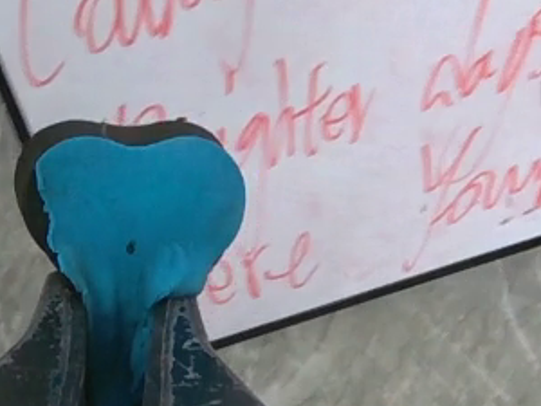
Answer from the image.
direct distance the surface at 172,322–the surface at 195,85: 21.3 centimetres
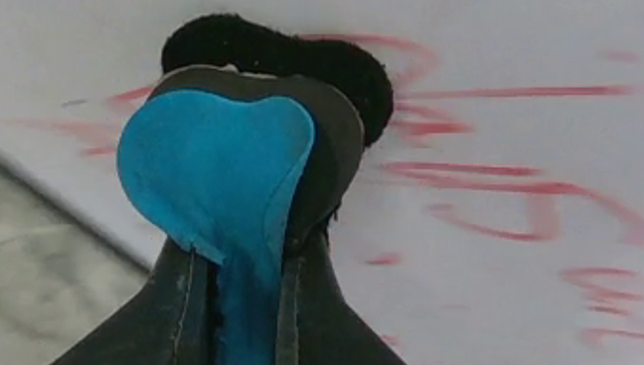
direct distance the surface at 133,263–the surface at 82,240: 1.6 centimetres
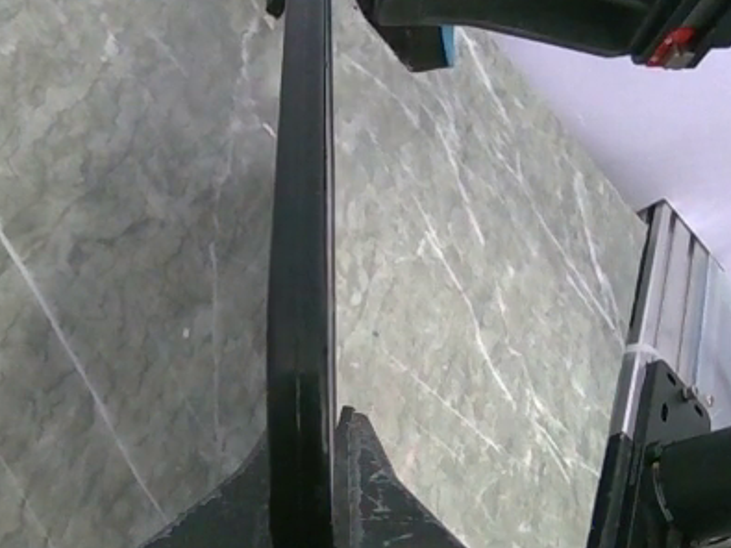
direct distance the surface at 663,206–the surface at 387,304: 38.5 centimetres
